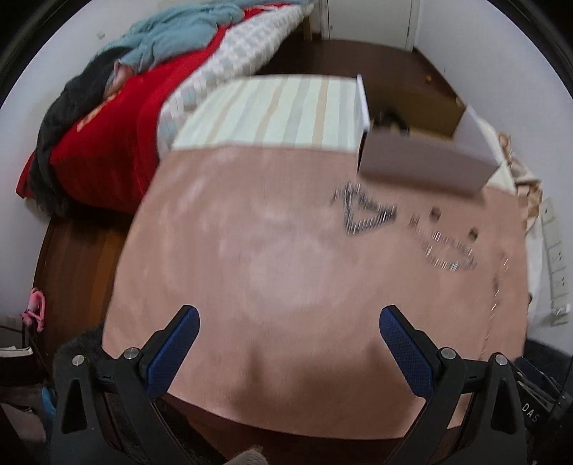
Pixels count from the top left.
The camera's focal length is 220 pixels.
* **spatial distance the pink cloth seen at (250, 250) to the open grey box seen at (423, 165):** 21 cm
* **camera proximity the open grey box seen at (423, 165) vs the striped cloth seen at (286, 111):** the open grey box
* **depth to the pink cloth seen at (250, 250):** 22 cm
* **the striped cloth seen at (286, 111) / point (432, 180) distance:** 23 cm
* **nearer to lens (point (259, 318) / point (174, 168)):** point (259, 318)
* **measured depth of point (342, 351):** 17 cm
* **point (251, 111) depth (from camera):** 30 cm
* **point (167, 295) depth (from camera):** 21 cm
